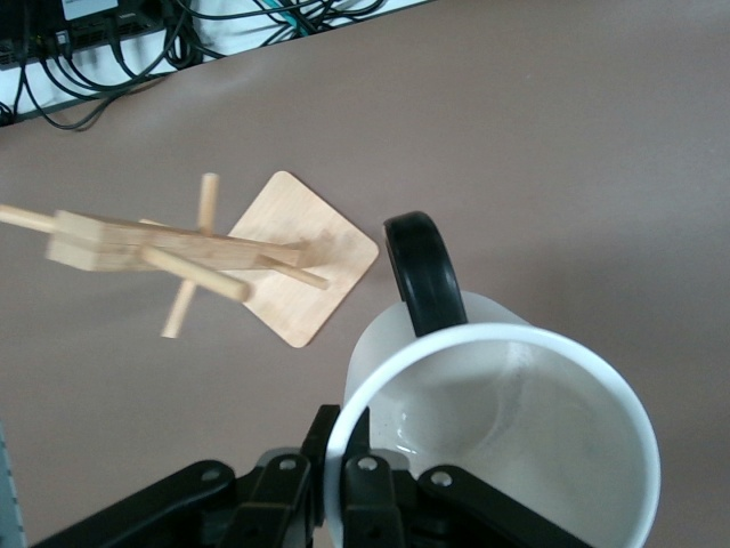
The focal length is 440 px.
depth from camera for pixel x=643, y=185
(Unit: cm) A rough figure will do.
49 centimeters.
Pixel x=494, y=484 further away than pixel x=295, y=380? (Y/N)
N.
Quick one: depth of pixel x=552, y=284, in cm? A rough figure will do.
50 centimeters.
